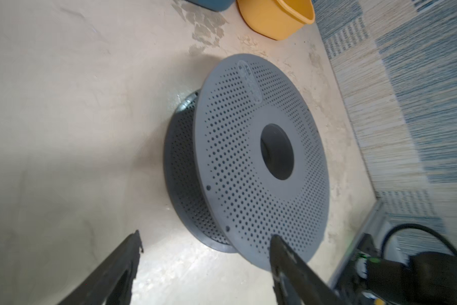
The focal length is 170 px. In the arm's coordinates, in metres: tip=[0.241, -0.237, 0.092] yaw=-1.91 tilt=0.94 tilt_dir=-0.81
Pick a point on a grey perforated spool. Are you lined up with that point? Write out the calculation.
Grey perforated spool: at (234, 158)
Going straight down, the gripper lands at: (158, 232)
Error right in the image ≈ 0.034 m
Error up in the image ≈ 0.054 m
Image right, in the arm's axes = (cos(yaw), sin(yaw)) = (cos(-1.91), sin(-1.91)) = (-0.333, -0.943)
Image up, in the arm's axes = (-sin(yaw), cos(yaw)) = (0.943, -0.333)
Move = error right × image right + error up × image up = 0.034 × (-0.333, -0.943) + 0.054 × (0.943, -0.333) = (0.040, -0.050) m
New position = tip + move = (0.241, -0.237) + (0.040, -0.050) = (0.281, -0.287) m
Distance to move = √(0.040² + (-0.050)²) = 0.064 m
Lined up (within 0.02 m)? 0.064 ≥ 0.02, so no
